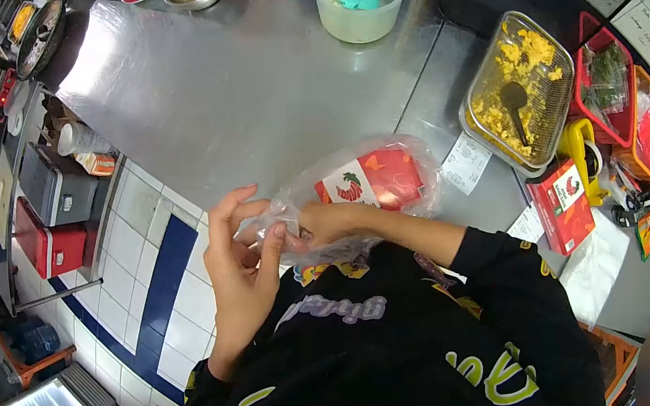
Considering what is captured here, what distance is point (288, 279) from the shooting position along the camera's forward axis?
45.4 cm

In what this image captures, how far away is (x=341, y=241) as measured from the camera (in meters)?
0.36

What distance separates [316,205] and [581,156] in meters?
0.52

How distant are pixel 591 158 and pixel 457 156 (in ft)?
1.02

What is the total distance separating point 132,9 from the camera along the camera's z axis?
538mm

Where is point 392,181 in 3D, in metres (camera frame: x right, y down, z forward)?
(0.105, -0.033, 0.445)

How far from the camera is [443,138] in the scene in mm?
507

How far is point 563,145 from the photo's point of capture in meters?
0.45

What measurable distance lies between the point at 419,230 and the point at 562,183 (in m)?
0.35

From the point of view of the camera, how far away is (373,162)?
444 millimetres

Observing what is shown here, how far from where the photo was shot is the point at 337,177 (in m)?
0.45

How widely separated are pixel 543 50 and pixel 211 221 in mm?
660

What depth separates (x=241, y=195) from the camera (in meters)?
0.22

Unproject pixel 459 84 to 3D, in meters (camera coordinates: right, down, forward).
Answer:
(0.276, -0.240, 0.511)

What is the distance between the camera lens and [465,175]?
0.49 m

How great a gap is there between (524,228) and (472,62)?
0.37 m

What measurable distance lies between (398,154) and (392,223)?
150 millimetres

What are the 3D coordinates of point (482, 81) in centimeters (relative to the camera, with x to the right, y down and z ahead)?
(29.3, -22.2, 44.6)
